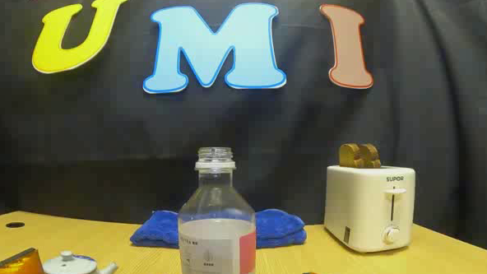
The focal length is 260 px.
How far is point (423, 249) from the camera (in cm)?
39.1
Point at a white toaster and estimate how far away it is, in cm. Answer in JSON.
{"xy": [368, 215], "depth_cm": 40.6}
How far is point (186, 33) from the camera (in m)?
0.623
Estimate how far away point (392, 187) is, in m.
0.394
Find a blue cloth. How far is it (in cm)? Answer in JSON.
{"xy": [280, 227], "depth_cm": 51.7}
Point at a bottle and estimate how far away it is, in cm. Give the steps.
Pixel: (215, 219)
Opposite edges: (179, 249), (255, 249)
Apparent size = 255 - 179 = 76 px
True size ≈ 5.8 cm
Depth = focal length × true size / apparent size = 260 × 5.8 / 76 = 19.8 cm
